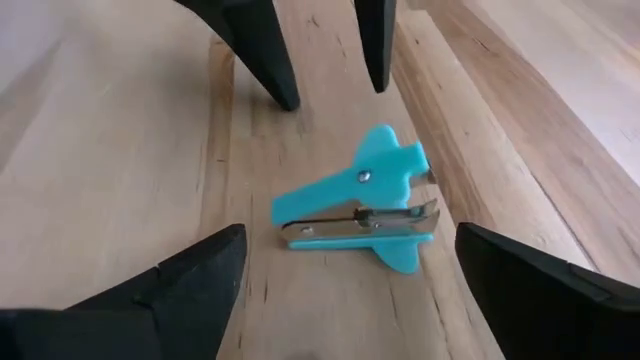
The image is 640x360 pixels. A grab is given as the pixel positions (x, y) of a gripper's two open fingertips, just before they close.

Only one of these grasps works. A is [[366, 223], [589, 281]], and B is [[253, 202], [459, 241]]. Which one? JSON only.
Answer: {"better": "B", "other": "finger_hits_object"}

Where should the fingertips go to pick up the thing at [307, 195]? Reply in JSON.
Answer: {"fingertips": [[233, 210], [477, 227]]}

